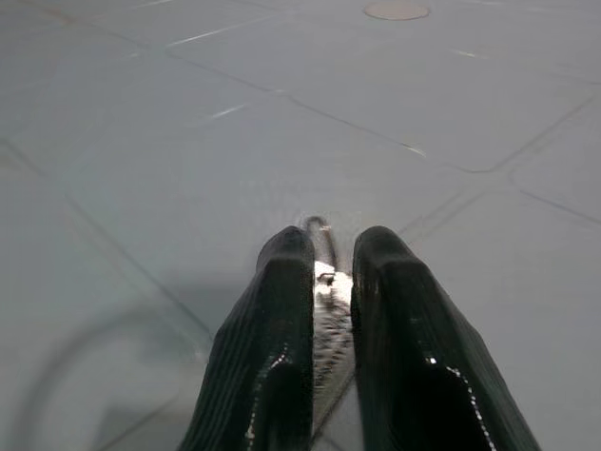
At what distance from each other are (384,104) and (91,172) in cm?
13.6

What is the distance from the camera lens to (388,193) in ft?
0.462

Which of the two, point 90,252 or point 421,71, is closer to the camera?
point 90,252

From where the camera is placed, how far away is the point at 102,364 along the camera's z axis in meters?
0.092

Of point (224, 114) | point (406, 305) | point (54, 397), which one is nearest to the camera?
point (406, 305)

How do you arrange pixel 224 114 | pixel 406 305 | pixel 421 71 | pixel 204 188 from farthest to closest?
pixel 421 71 → pixel 224 114 → pixel 204 188 → pixel 406 305

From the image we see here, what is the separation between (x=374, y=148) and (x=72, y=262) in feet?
0.390

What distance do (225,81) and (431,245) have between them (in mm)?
150

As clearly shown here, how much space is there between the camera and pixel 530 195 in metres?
0.141

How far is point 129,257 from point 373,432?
8.7cm

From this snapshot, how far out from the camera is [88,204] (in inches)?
5.52

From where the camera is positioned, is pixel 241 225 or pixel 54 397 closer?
pixel 54 397

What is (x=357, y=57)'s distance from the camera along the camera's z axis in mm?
236

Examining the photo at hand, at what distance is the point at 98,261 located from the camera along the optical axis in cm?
12.0

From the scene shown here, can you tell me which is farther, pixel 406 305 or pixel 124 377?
pixel 124 377

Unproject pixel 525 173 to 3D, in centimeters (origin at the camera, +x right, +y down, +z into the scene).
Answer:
(8.8, -2.0, 15.1)

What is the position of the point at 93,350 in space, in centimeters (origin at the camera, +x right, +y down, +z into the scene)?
(-5.4, 3.2, 10.0)

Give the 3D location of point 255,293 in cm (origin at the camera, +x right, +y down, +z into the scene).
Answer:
(-0.8, 1.2, 6.9)

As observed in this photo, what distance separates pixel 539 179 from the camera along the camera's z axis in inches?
5.84

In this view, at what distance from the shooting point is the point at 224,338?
0.066 metres

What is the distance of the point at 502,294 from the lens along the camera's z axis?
10.9cm

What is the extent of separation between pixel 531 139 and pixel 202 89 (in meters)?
0.162

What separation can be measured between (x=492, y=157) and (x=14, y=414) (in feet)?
0.573
